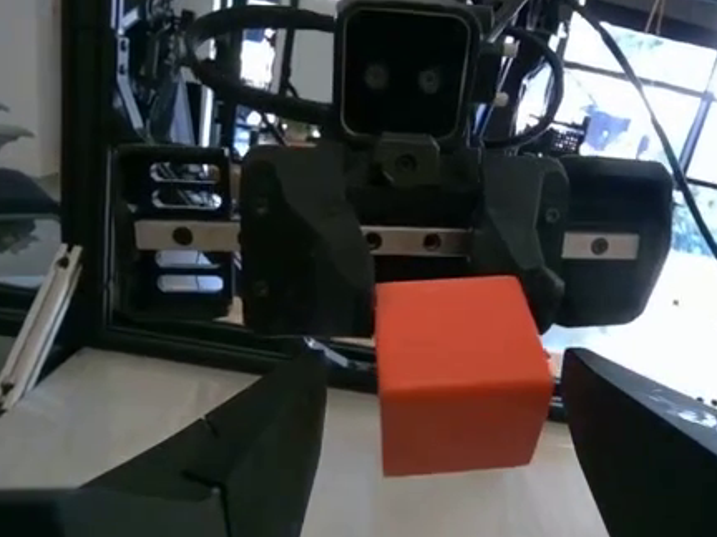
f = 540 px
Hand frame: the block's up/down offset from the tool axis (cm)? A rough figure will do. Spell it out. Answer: up one centimetre
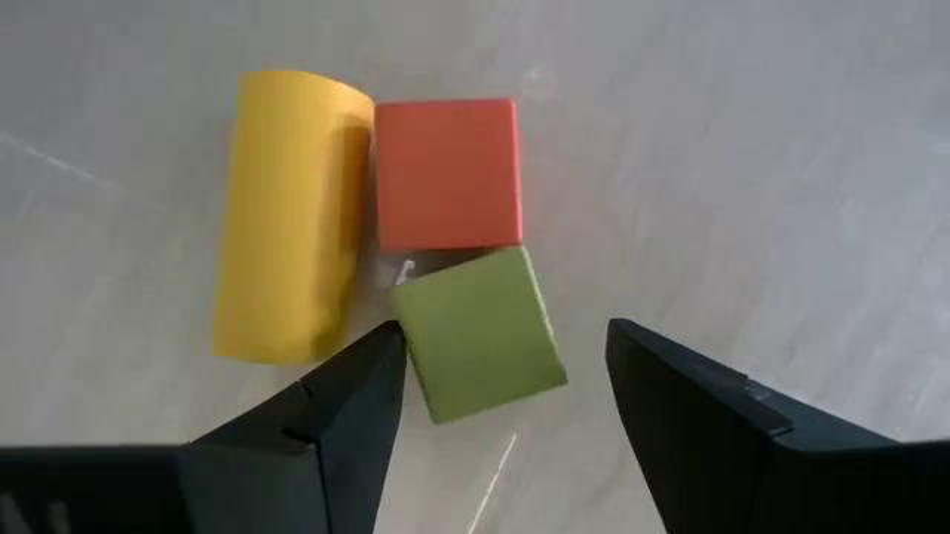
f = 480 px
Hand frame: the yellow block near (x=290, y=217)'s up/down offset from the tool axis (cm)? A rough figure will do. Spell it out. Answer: up three centimetres
